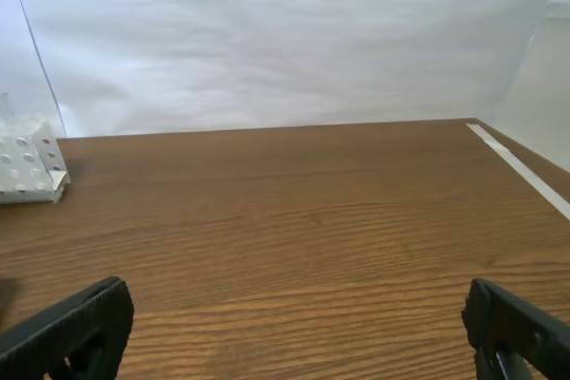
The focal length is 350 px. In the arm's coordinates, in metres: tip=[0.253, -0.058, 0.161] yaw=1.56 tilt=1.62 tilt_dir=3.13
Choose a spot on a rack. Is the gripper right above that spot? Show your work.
Rack: pixel (8, 164)
Going straight down, the gripper lands: below the picture
Offset right in the picture ≈ -0.340 m
Offset up in the picture ≈ 0.255 m
Picture right, in the arm's axes = (cos(yaw), sin(yaw)) = (cos(1.56), sin(1.56)) = (0.011, 1.000)
Picture up, in the arm's axes = (-sin(yaw), cos(yaw)) = (-1.000, 0.011)
Move = offset right × picture right + offset up × picture up = -0.340 × (0.011, 1.000) + 0.255 × (-1.000, 0.011) = (-0.259, -0.337) m
New position = tip + move = (0.253, -0.058) + (-0.259, -0.337) = (-0.006, -0.395) m
Distance to move = √((-0.259)² + (-0.337)²) = 0.425 m
Lined up (within 0.02 m)? 0.425 ≥ 0.02, so no
